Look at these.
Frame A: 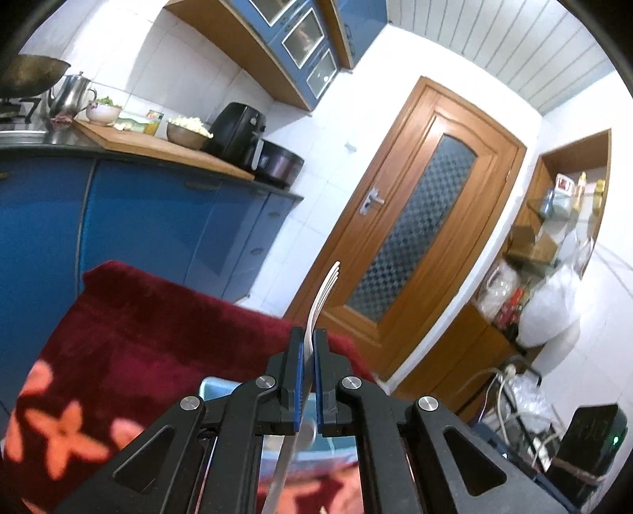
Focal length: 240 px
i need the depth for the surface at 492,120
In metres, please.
About 1.03 meters.
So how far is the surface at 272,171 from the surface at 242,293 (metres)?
Roughly 0.79 meters in a straight line.
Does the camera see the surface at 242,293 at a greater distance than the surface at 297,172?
Yes.
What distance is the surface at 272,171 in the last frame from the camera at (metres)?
Somewhere near 1.23 meters.
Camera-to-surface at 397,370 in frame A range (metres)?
Looks like 1.53 meters.
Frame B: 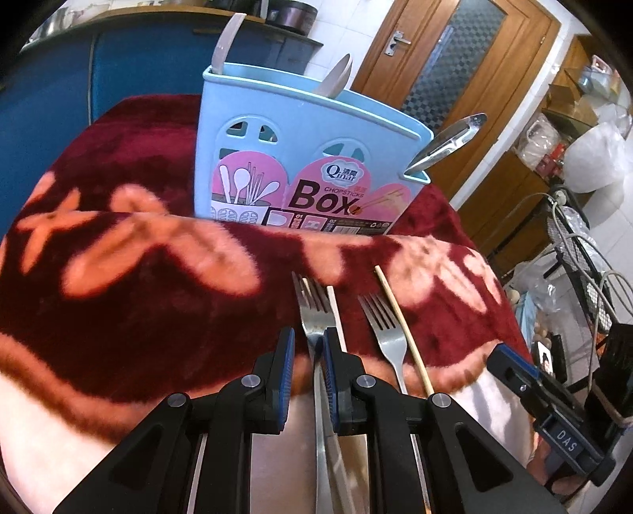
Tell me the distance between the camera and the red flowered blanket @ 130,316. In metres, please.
That's 0.11 meters.
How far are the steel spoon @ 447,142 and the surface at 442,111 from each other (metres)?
Roughly 1.28 meters in a straight line.
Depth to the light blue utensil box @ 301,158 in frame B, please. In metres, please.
Around 0.14 meters.
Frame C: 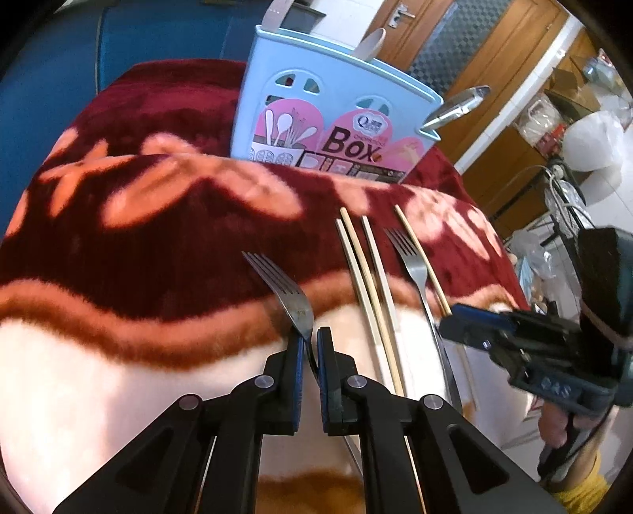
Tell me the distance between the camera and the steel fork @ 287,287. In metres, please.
0.13 meters.
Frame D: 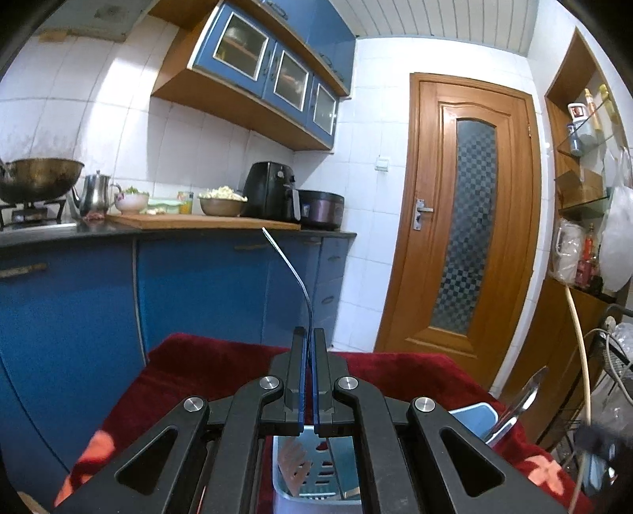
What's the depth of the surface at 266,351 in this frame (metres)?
0.41 meters.
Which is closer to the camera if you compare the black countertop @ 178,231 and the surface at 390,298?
The black countertop @ 178,231, it seems.
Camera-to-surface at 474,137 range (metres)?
The depth is 1.04 meters.
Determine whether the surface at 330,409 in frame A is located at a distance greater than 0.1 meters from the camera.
No.
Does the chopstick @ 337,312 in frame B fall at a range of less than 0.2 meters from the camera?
Yes.
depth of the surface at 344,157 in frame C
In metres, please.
0.19 meters or so.
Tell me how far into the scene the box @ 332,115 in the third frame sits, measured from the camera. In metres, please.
0.15 meters, roughly.
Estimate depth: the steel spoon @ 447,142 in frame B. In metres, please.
Roughly 0.18 meters.
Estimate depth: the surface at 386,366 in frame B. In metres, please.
It's about 0.14 meters away.
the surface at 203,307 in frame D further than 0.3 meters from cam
Yes.
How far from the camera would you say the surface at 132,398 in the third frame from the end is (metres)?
Approximately 0.08 meters.
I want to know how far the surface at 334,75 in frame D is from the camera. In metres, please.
1.10 meters, roughly.
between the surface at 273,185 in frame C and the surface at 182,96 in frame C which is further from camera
The surface at 182,96 in frame C is farther.
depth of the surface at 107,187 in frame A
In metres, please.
Maybe 0.36 meters.
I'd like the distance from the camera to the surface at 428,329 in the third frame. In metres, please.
Its depth is about 0.16 meters.
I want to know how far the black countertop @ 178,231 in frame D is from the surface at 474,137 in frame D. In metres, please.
Roughly 1.54 meters in a straight line.
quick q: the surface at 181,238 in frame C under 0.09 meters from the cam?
No.
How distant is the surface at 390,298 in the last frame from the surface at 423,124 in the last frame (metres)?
Looks like 1.10 meters.
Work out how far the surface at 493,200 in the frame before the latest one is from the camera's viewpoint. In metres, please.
Looks like 0.55 meters.
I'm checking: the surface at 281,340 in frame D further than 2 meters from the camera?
No.
